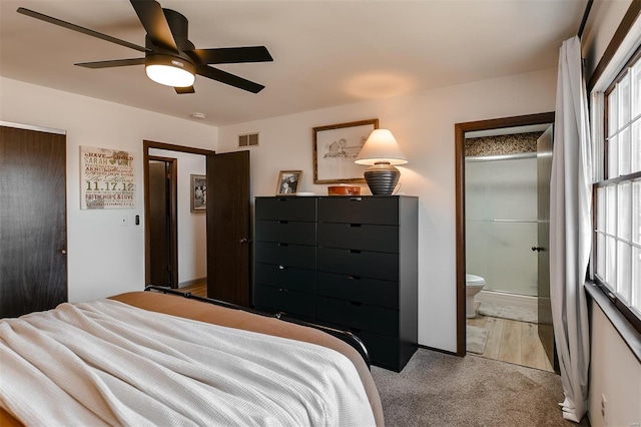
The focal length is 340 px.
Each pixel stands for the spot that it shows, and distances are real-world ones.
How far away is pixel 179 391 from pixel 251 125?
3567mm

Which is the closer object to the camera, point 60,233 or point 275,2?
point 275,2

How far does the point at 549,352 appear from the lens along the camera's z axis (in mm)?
2836

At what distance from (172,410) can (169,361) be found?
30cm

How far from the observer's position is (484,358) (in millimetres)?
2934

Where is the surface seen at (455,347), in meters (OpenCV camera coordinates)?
(1.17, 1.16, 2.99)

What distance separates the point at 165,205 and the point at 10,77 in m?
2.70

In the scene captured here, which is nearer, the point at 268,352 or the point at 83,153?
the point at 268,352

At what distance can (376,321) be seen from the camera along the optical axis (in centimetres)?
283

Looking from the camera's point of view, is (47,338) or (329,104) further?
(329,104)

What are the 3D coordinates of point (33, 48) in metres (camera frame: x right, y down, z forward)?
(-1.88, -1.08, 2.26)

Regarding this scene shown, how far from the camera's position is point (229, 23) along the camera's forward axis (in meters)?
1.95

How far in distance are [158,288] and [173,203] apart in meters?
3.02

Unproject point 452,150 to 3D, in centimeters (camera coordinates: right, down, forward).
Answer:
(115, -54, 300)

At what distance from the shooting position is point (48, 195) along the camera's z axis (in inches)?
116

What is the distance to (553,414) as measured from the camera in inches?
83.8

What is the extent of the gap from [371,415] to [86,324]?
1.37m

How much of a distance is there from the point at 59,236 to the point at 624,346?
3.89m

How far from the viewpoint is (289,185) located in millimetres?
3889

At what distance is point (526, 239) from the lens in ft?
14.3

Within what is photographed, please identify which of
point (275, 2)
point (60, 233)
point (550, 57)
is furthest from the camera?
point (60, 233)

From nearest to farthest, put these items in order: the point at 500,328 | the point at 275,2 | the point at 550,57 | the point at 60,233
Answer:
the point at 275,2 < the point at 550,57 < the point at 60,233 < the point at 500,328

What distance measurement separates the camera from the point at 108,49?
89.3 inches
